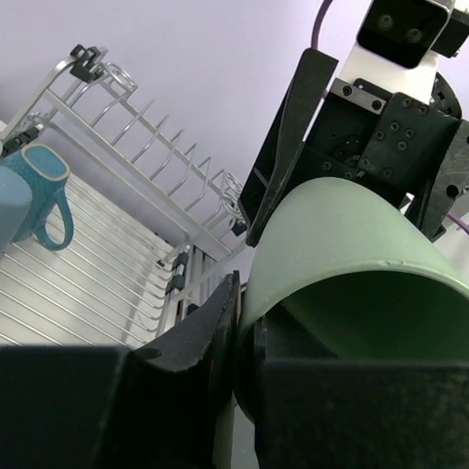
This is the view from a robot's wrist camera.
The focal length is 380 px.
To bring the tool in line with the blue cup at pixel (36, 163), nudge it left.
Measured along the approach axis, the fingertips are short of the blue cup at pixel (36, 163) by 239 mm.
